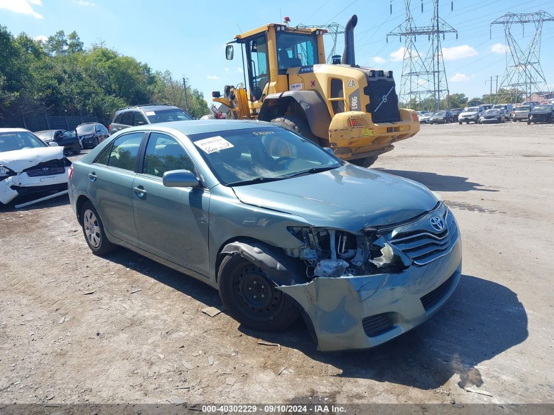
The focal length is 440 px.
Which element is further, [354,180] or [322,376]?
[354,180]

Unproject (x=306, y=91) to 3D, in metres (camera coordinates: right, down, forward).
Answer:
(0.66, -2.56, 9.72)

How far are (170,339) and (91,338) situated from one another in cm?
68

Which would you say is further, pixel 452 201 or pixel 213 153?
pixel 452 201

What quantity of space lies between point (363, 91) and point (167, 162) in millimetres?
5886

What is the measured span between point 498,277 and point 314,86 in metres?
6.49

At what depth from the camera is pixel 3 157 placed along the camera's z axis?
8703 mm

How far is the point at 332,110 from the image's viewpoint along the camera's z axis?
31.1 feet

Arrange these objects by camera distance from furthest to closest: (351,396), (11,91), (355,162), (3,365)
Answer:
(11,91)
(355,162)
(3,365)
(351,396)

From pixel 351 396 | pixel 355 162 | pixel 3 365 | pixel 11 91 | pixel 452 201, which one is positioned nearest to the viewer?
pixel 351 396

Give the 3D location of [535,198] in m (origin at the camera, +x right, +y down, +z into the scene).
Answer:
(4.43, -0.15, 7.54)

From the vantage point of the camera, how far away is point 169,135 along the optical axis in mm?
4477

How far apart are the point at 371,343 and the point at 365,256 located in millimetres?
589

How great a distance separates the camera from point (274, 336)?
349 centimetres

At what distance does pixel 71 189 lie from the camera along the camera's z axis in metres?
5.81

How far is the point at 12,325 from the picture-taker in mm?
3949

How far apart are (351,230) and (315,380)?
1027mm

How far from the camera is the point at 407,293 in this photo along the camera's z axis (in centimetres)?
301

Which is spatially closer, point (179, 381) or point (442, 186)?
point (179, 381)

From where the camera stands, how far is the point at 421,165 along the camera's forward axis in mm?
12367

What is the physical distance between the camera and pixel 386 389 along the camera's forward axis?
2.79m

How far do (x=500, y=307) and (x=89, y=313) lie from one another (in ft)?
12.1

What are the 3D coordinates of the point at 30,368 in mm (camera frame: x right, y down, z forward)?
(-1836, 1196, 3275)
